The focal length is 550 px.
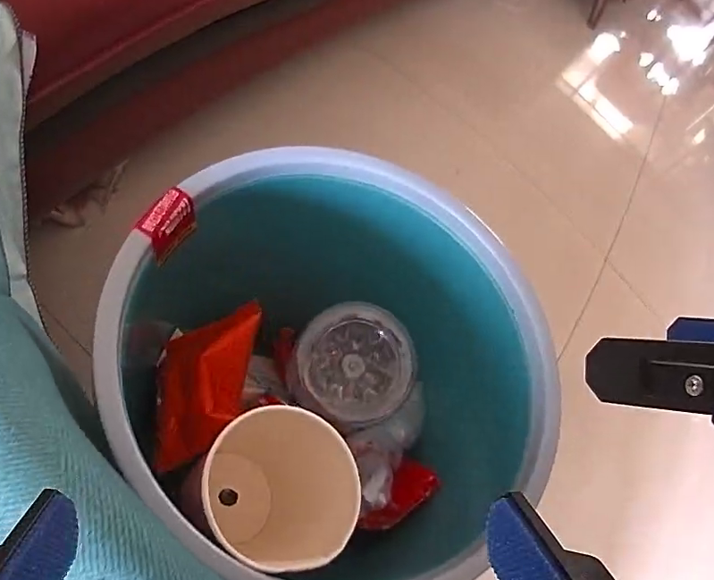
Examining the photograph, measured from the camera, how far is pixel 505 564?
0.10 meters

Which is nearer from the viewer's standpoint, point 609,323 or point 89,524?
point 89,524

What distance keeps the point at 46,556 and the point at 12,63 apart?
1.149 feet

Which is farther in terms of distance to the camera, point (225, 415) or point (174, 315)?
point (174, 315)

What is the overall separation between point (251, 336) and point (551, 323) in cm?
70.4

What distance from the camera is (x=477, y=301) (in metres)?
0.32

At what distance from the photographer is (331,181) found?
294mm

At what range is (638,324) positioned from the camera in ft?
3.24

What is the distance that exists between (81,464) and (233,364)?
0.512 ft

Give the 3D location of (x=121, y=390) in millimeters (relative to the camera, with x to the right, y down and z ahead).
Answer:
(-92, 38, 199)

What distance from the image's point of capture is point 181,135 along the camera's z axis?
77.1 cm

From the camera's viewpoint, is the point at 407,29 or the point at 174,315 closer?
the point at 174,315

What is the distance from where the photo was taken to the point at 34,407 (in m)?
0.14

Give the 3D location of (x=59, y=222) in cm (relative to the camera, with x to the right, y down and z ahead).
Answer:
(-38.5, -9.7, 64.3)

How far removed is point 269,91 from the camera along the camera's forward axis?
87.3 cm

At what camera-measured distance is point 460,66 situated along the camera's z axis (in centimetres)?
112.3

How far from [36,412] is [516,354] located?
0.800 feet
